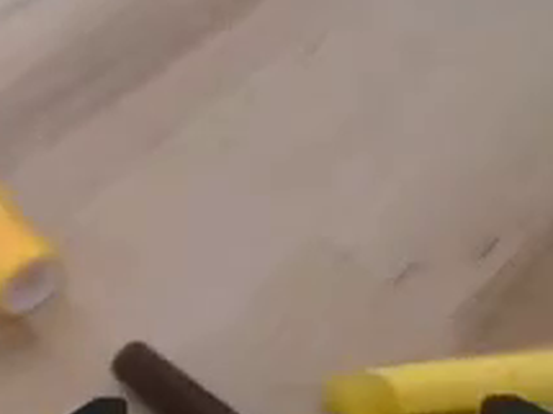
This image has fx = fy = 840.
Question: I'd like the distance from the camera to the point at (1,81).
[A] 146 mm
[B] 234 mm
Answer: B

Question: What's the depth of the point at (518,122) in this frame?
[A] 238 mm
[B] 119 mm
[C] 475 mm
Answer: A

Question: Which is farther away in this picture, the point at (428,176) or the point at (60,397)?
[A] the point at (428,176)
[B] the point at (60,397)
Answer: A

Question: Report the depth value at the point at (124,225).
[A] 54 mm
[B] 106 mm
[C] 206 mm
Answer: C

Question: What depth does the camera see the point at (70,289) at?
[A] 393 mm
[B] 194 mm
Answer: B

